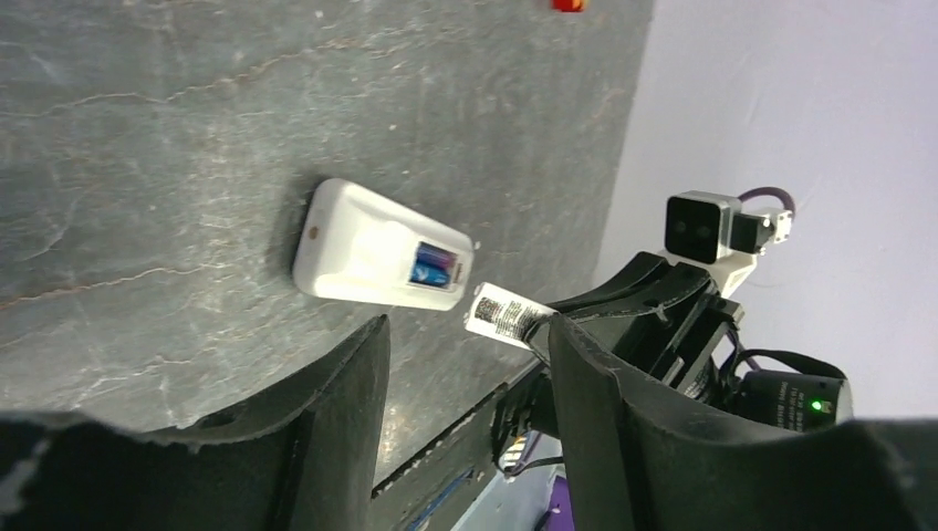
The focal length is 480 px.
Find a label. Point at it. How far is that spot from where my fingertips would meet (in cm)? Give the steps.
Where the fingertips would meet: pixel (469, 328), depth ≈ 14.9 cm
Label: pixel (502, 315), depth ≈ 22.8 cm
Forward = object depth - fingertip depth = 22.8 - 14.9 = 7.9 cm
Right of the fingertips ≈ 1.5 cm
Down from the fingertips ≈ 0.4 cm
Straight-line distance = √(forward² + right² + down²) = √(7.9² + 1.5² + 0.4²) = 8.1 cm
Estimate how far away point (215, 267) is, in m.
0.16
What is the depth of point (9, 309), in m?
0.12
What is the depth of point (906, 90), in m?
0.60
